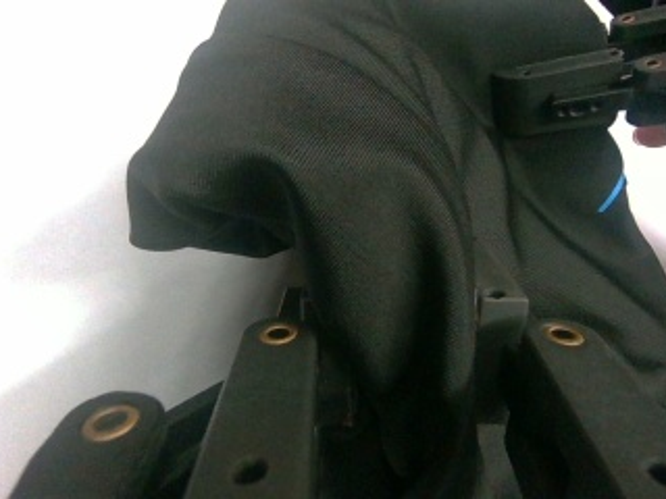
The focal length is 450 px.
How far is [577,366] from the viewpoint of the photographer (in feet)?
0.212

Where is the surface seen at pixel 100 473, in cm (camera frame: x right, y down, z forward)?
(-2.7, 2.6, 5.4)

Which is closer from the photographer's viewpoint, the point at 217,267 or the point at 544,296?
the point at 217,267

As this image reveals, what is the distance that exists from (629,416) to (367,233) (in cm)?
4.5

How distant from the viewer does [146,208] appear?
0.308ft

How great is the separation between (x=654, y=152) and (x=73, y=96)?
0.345m

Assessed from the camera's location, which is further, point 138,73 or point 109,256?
point 138,73

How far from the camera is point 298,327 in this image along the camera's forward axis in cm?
7.9

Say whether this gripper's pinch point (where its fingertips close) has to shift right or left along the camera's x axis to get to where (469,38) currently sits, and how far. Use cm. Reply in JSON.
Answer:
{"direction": "right", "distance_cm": 3.2}

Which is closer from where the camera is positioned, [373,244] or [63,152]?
[373,244]

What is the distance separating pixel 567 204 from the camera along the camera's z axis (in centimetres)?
18.3

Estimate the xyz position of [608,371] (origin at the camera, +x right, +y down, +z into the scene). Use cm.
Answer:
(4.0, 1.8, 6.3)

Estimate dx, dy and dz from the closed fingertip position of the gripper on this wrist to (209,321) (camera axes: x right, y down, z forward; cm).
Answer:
(-5.0, 1.3, 2.0)

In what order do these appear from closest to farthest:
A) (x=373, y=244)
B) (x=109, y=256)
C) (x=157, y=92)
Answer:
(x=373, y=244)
(x=109, y=256)
(x=157, y=92)

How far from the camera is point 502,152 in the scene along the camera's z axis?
0.172m

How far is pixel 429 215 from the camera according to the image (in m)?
0.076

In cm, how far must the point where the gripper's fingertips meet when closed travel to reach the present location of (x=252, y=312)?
4.3

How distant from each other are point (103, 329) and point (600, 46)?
0.580ft

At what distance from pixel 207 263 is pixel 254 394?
83 mm

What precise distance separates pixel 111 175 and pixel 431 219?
10.9cm

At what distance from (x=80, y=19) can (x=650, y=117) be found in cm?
20.2

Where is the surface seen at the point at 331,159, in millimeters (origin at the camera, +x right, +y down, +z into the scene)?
(0, -15, 77)

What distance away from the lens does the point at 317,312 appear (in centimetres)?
8.1

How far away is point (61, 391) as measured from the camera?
0.369ft

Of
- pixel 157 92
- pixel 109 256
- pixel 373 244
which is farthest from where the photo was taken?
pixel 157 92

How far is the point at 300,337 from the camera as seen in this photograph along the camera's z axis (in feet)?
0.248

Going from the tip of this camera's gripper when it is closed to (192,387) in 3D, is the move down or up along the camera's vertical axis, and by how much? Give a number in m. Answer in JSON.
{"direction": "down", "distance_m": 0.030}
